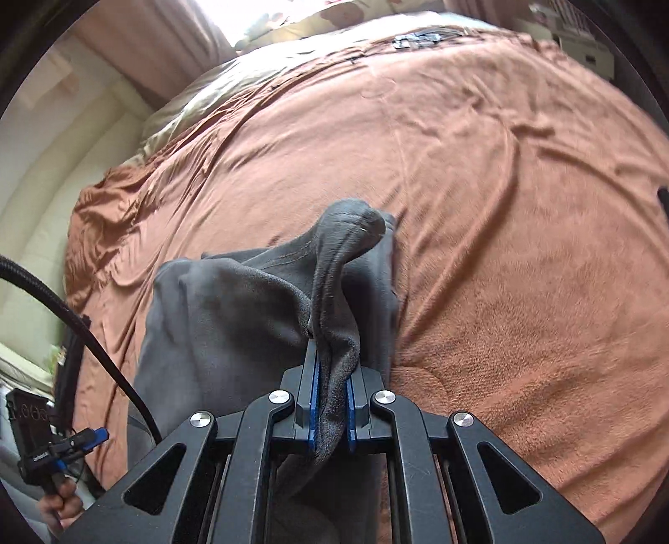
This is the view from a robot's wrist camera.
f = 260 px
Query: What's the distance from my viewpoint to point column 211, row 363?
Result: ~158 millimeters
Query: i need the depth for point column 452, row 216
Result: ~189 millimeters
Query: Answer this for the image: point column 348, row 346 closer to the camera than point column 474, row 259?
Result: Yes
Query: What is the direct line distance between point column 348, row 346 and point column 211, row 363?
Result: ~105 millimeters
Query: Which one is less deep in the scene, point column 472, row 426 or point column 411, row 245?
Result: Point column 472, row 426
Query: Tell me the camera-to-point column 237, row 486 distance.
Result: ~45 millimeters
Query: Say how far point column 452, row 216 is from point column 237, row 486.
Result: ~208 millimeters
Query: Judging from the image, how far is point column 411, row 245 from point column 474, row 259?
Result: ~52 millimeters
